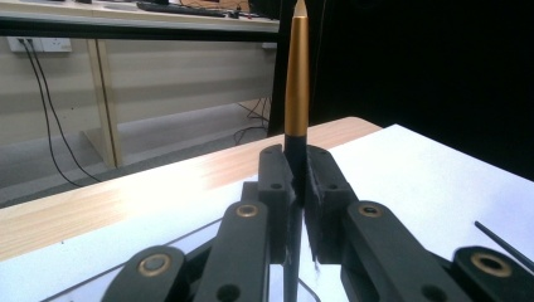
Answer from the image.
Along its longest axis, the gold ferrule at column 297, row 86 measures 4.0 cm.
